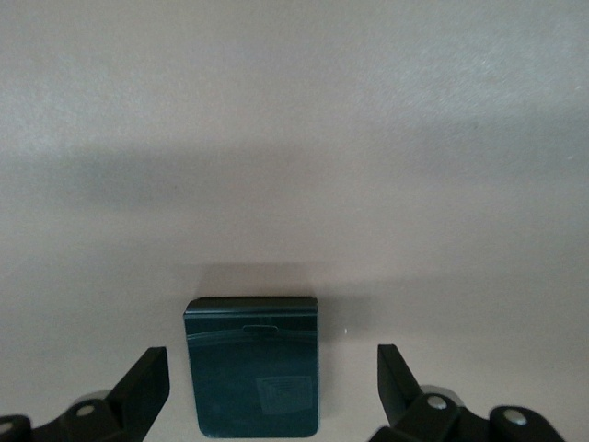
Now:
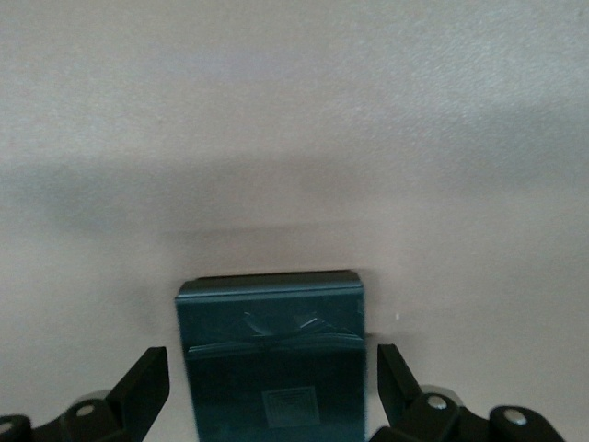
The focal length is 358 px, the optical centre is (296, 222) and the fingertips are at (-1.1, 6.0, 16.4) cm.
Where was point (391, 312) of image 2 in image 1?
[341, 328]
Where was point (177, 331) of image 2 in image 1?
[180, 336]
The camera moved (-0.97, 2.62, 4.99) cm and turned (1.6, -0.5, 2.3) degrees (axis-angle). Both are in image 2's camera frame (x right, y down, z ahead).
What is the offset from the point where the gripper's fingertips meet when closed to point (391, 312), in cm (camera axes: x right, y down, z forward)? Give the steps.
Same point in image 1: (341, 328)
Lens distortion: small
Corrected for the turn = (341, 328) rotated by (-1.6, 0.5, -2.3) degrees = (349, 337)
Parallax in x = 349 - 391 = -42 px
Pixels from centre = 349 - 296 = 53 px
Depth = (focal length × move right - pixels from centre × move ahead) / parallax = (358 × (-0.97) - 53 × 4.99) / (-42) = (-347.26 - 264.47) / (-42) = -611.73 / (-42) = 14.6 cm
Right of the camera = (x - centre x) × depth / focal length = (391 - 296) × 14.6 / 358 = 3.9 cm
Down from the camera = (y - centre y) × depth / focal length = (312 - 222) × 14.6 / 358 = 3.7 cm
From the fingertips = (right, down, depth) - fingertips = (3.9, 3.7, 14.6) - (-1.1, 6.0, 16.4) = (5.0, -2.3, -1.8) cm
Between the fingers? no
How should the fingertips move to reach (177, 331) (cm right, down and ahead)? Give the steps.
Same point in image 1: (180, 336)
Lens distortion: small
Corrected for the turn = (180, 336) rotated by (-1.6, 0.5, -2.3) degrees = (187, 351)
Parallax in y = 351 - 331 = 20 px
Pixels from centre = 351 - 222 = 129 px
Depth = (focal length × move down - pixels from centre × move ahead) / parallax = (358 × 2.62 - 129 × 4.99) / 20 = (937.96 - 643.71) / 20 = 294.25 / 20 = 14.7 cm
Right of the camera = (x - centre x) × depth / focal length = (177 - 296) × 14.7 / 358 = -4.9 cm
Down from the camera = (y - centre y) × depth / focal length = (331 - 222) × 14.7 / 358 = 4.5 cm
From the fingertips = (right, down, depth) - fingertips = (-4.9, 4.5, 14.7) - (-1.1, 6.0, 16.4) = (-3.8, -1.5, -1.7) cm
Between the fingers? maybe
